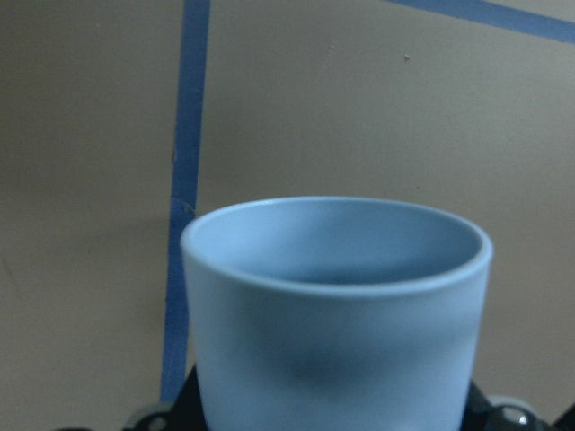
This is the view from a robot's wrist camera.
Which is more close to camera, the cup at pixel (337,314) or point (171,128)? cup at pixel (337,314)
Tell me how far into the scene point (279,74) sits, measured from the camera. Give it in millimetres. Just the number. 171
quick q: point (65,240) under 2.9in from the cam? No.
